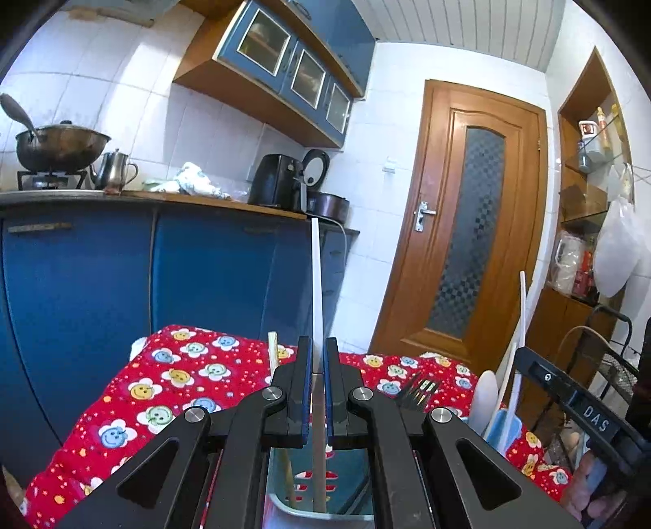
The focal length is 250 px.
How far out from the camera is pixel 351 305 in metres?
1.62

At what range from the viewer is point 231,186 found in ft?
4.00

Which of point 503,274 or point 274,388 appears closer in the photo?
point 274,388

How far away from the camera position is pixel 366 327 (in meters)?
1.59

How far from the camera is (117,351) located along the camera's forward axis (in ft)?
1.45

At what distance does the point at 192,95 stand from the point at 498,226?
5.639ft

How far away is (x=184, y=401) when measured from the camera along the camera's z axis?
0.22m

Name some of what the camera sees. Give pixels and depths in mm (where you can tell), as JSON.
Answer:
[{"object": "fork", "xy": [416, 390], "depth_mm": 330}, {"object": "light blue utensil holder", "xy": [312, 516]}, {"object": "wooden door", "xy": [467, 227], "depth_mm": 1240}, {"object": "white spoon", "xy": [486, 400], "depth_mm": 134}, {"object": "wooden chopstick", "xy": [272, 354]}, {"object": "white chopstick", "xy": [316, 293]}]

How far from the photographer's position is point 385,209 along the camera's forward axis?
1.46 metres

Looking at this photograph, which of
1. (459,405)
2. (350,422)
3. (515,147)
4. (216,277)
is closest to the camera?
(350,422)

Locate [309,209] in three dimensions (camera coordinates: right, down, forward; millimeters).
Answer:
(-61, -386, 1368)

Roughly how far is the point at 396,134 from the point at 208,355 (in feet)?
5.23

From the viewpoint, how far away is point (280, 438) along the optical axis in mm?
67

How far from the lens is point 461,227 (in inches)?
49.46

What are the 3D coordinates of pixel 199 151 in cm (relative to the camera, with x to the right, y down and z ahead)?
(-56.4, -59.3, 97.0)

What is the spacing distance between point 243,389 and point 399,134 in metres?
1.61

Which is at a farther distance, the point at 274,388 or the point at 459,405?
the point at 459,405

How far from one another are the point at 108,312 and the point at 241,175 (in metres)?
1.05
